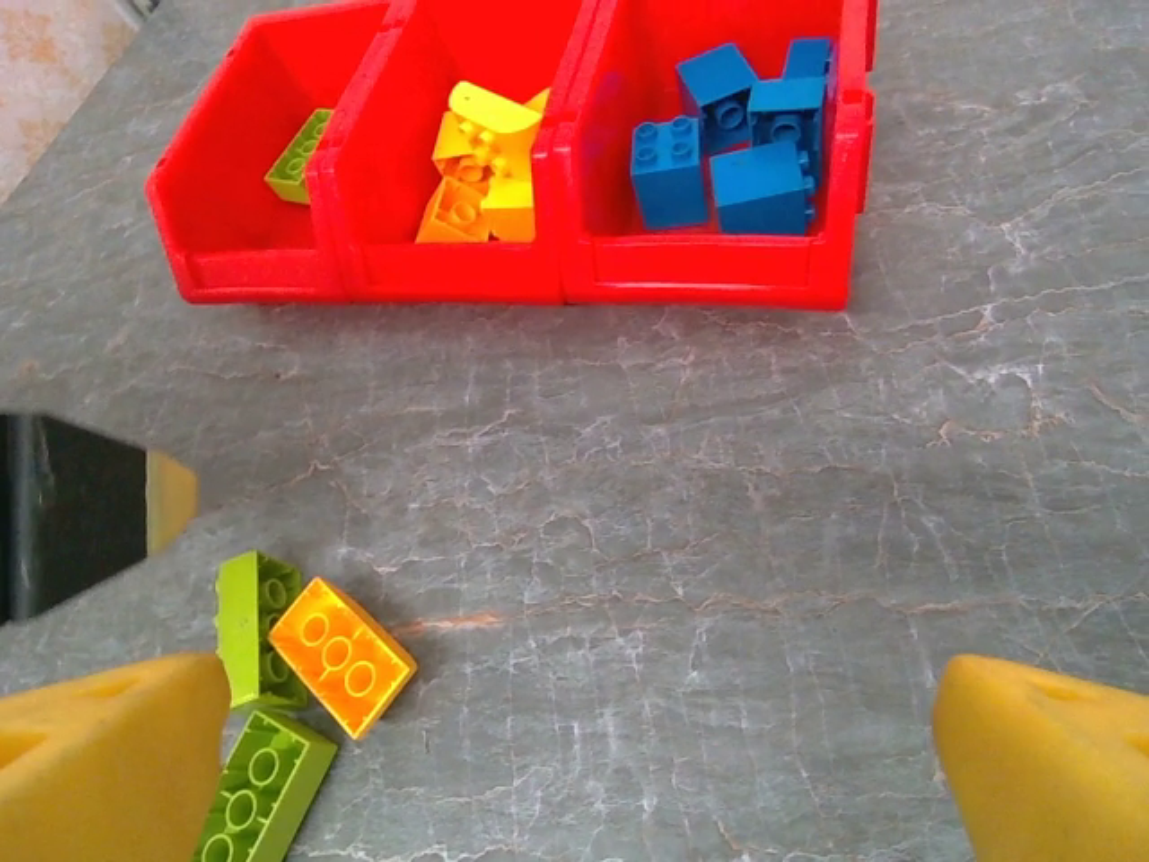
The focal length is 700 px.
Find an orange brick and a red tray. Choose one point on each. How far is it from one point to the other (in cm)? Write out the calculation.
Orange brick: at (342, 656), depth ~ 27.8 cm
Red tray: at (701, 270), depth ~ 28.9 cm
Gap across the image ~ 21.2 cm
Depth gap = 28.9 - 27.8 = 1.1 cm
Straight-line distance = sqrt(gap across the image**2 + depth gap**2) = sqrt(21.2**2 + 1.1**2) = 21.2 cm
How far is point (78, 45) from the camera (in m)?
0.703
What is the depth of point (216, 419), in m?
0.392
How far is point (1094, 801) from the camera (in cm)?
6.6
